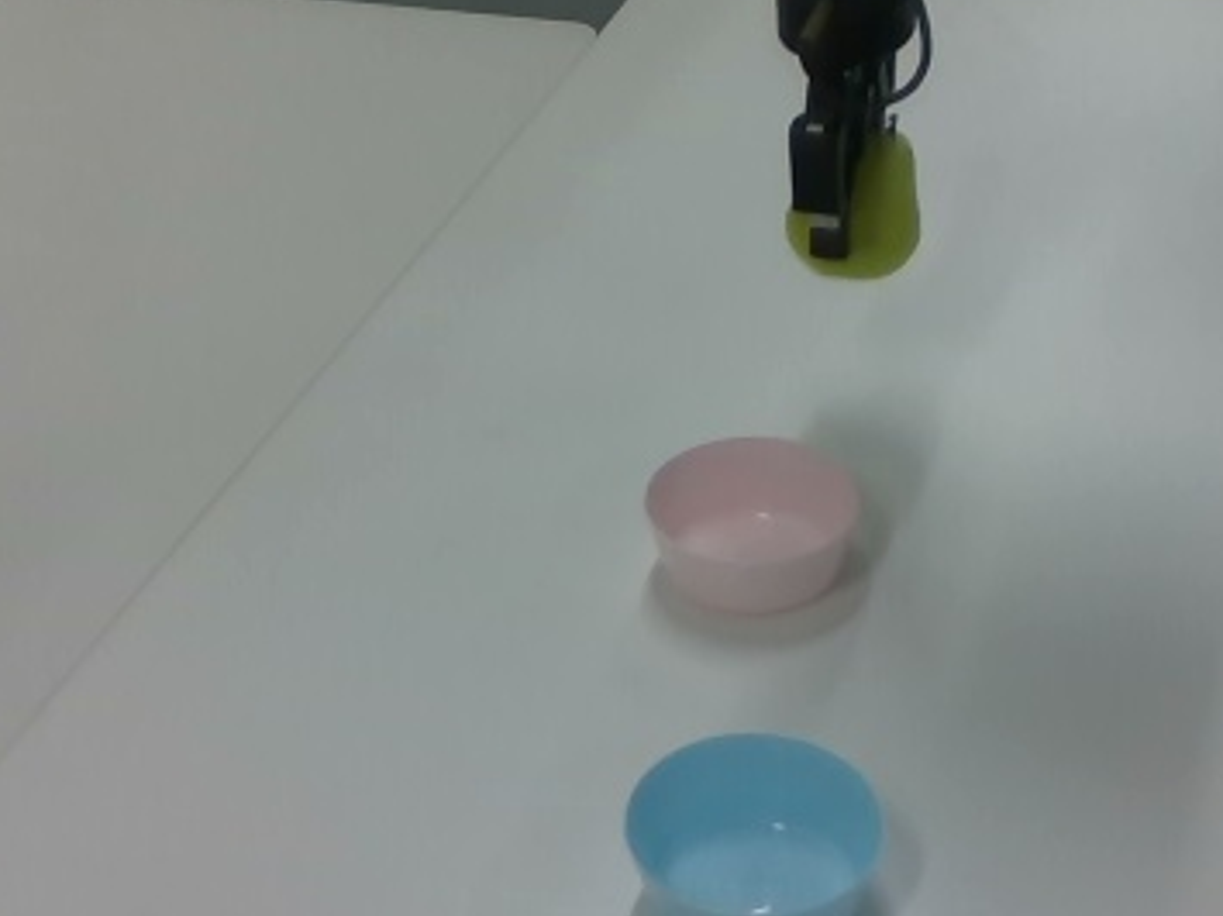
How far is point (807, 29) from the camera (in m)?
1.095
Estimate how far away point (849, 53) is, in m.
1.096
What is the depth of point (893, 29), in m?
1.094
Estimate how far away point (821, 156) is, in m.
1.106
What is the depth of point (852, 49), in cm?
109.4
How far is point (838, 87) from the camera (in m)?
1.109
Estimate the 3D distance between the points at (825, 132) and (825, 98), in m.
0.030
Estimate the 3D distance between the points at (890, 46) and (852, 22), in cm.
2.9
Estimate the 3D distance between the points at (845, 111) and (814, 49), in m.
0.038
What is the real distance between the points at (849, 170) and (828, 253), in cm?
5.2
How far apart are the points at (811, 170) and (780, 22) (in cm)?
8.0
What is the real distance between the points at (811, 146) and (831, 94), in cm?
3.4
